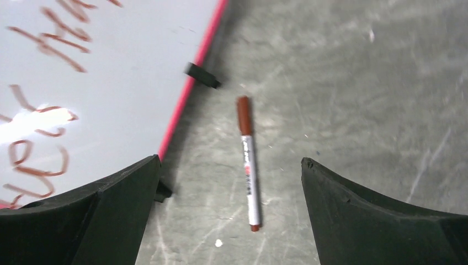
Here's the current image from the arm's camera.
If the end effector travels 200 mm straight along where it's pointed, does it stop short of the marker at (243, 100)? Yes or no?
Answer:
no
Estimate how far the whiteboard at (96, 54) sits to the left or right of the gripper tips. Tell me briefly.
Answer:
Should be 139 mm left.
Is the marker on the gripper's right or left side? Tell me briefly.
Answer:
My answer: right.
